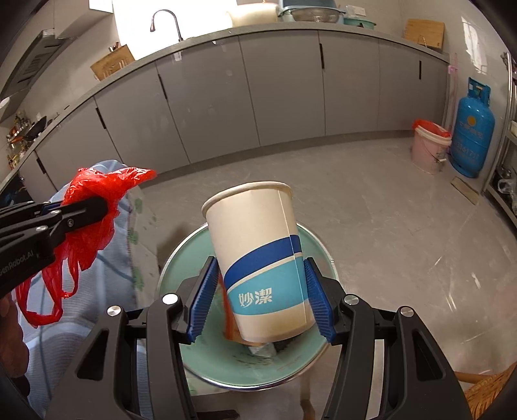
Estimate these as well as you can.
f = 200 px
Sorting the image centre and the red plastic bag near column 96, row 232 by x ascending, which comes first, the centre or the object?
Answer:
the object
With col = int(2 * x / width), which index would the red plastic bag near column 96, row 232 get, column 1 or column 0?
Answer:
column 0
